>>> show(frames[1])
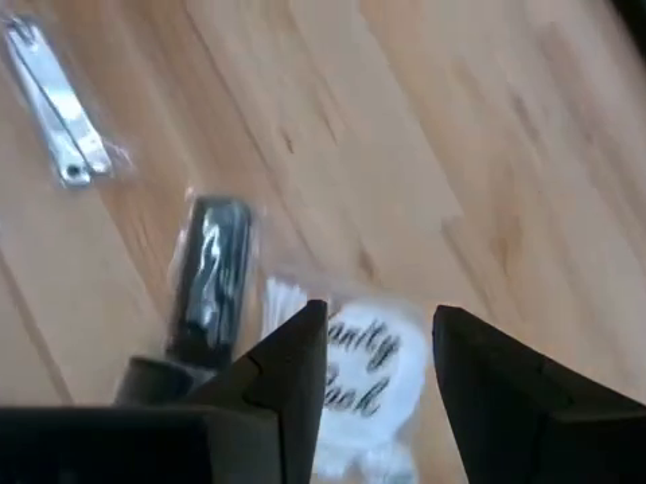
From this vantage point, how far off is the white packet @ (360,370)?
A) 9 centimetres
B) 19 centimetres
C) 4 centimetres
B
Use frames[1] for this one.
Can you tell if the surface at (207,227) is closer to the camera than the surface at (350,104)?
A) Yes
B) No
A
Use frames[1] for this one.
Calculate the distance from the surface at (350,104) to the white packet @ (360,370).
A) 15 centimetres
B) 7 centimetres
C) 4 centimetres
A
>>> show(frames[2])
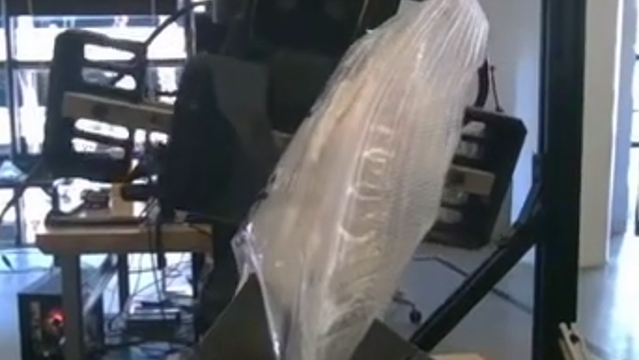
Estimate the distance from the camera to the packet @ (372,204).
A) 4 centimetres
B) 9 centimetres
B
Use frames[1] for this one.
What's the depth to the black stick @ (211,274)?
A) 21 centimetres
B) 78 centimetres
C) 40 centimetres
A
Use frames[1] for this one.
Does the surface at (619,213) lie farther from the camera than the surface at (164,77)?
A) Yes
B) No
A
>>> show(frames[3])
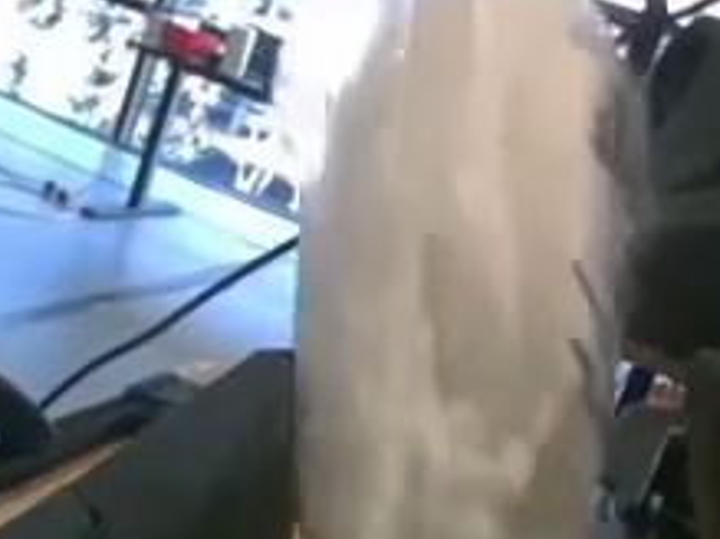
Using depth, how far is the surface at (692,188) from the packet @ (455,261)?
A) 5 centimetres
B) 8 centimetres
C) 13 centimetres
B
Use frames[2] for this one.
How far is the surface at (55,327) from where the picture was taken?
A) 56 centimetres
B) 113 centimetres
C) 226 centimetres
C
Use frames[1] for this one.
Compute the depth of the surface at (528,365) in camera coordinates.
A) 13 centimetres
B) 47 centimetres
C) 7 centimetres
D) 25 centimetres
C
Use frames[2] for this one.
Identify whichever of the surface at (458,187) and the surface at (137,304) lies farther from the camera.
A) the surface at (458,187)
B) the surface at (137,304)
B
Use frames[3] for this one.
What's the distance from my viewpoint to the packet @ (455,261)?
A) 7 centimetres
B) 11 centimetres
B
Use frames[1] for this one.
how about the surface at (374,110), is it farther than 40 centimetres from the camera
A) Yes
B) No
B
